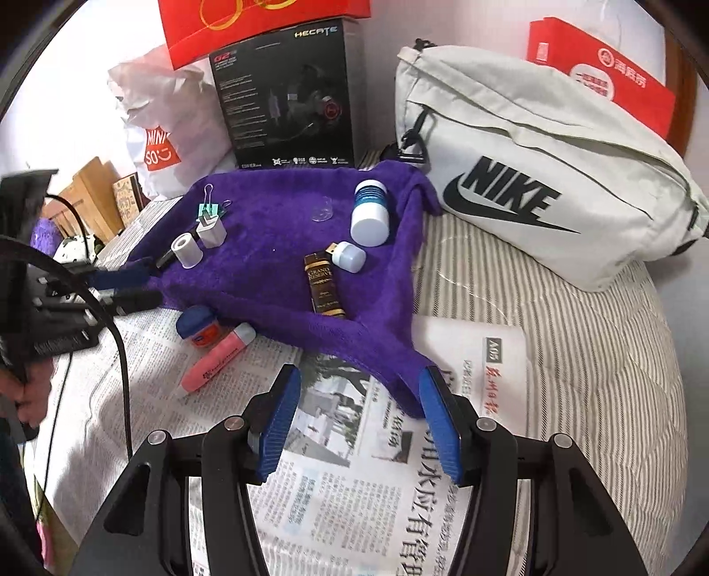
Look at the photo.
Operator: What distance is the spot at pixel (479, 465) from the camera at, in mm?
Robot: 62 millimeters
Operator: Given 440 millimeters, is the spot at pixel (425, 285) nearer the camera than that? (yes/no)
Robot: yes
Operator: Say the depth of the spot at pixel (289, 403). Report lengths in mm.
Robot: 95 millimeters
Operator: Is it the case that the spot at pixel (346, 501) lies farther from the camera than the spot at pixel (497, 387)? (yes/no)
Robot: no
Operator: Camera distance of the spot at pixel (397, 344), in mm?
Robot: 164 millimeters
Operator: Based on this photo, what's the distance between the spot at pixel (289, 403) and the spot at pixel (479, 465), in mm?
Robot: 70 millimeters
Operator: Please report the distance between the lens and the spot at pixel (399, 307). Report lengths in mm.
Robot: 183 millimeters
